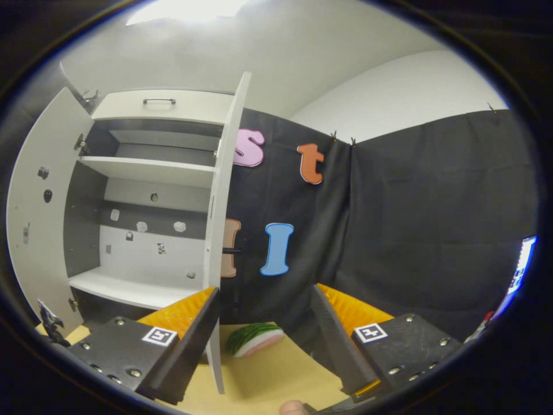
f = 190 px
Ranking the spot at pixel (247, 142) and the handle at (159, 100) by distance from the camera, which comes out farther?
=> The spot at pixel (247, 142)
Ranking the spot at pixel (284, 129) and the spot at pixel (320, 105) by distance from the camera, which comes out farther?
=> The spot at pixel (320, 105)
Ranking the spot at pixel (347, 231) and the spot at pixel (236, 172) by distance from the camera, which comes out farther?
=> The spot at pixel (347, 231)
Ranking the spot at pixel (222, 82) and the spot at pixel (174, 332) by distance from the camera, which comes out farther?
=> The spot at pixel (222, 82)
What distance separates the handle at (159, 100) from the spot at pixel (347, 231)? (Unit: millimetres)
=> Roughly 1184 mm
